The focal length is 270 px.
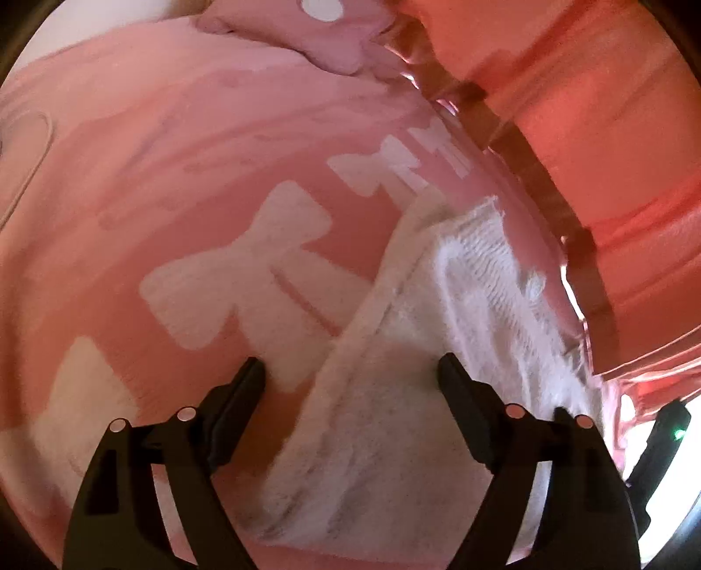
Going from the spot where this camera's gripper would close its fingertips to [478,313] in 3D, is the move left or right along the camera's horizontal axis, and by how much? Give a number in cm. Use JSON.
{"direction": "right", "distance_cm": 8.5}

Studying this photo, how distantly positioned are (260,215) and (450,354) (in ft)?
0.41

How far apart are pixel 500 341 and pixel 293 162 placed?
0.19 meters

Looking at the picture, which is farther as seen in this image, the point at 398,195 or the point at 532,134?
the point at 532,134

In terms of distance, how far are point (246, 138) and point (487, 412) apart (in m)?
0.21

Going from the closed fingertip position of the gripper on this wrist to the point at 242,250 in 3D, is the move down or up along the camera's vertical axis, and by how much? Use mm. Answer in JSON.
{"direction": "up", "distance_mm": 54}

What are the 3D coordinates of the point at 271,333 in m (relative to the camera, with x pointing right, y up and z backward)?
(-0.037, -0.022, -0.124)

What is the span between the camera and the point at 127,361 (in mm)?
84

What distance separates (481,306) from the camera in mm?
166

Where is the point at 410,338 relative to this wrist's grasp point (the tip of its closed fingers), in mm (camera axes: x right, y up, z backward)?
(31, 9, -1)

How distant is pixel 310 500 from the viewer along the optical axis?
0.294 ft

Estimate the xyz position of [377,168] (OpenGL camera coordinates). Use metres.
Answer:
(0.024, 0.101, -0.214)

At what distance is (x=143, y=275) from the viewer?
0.10 meters

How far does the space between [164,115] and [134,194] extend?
7.8cm

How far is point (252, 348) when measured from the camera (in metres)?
0.12

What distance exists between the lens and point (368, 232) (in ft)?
0.59

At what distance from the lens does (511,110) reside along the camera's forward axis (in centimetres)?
28.0

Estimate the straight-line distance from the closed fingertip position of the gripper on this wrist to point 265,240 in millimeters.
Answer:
76

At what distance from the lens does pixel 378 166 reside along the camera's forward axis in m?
0.21

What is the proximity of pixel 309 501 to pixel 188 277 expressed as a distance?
0.12 m

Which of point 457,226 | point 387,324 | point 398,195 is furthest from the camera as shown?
point 398,195

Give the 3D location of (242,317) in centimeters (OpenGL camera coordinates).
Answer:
(-5.0, -1.4, -11.9)

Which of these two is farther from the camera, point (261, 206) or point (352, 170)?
point (352, 170)

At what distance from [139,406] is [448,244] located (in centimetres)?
18.8

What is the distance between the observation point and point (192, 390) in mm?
96

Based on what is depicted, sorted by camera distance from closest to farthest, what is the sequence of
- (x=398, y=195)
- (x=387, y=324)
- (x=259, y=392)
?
1. (x=259, y=392)
2. (x=387, y=324)
3. (x=398, y=195)

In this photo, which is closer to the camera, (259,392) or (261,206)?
(259,392)
